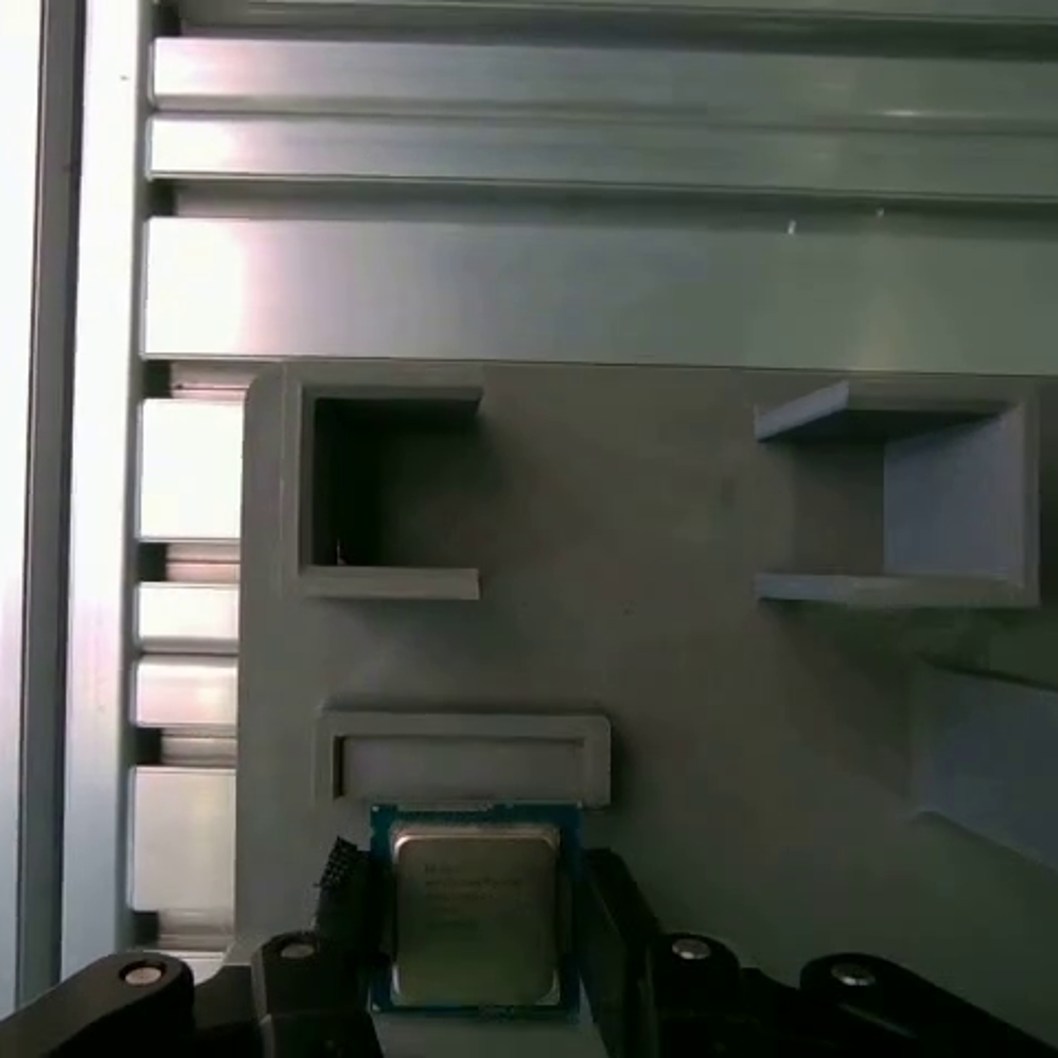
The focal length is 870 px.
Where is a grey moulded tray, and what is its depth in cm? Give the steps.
Position in the image: (933, 452)
Edges: (801, 493), (1037, 493)
Span in pixels = 1037 − 801 = 236 px
Physical span ≈ 4.6 cm
Distance from the camera = focal length × physical span / span in pixels = 870 × 4.6 / 236 = 17.0 cm
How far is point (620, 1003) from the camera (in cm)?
11.5
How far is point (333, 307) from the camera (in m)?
0.189
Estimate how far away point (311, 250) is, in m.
0.189
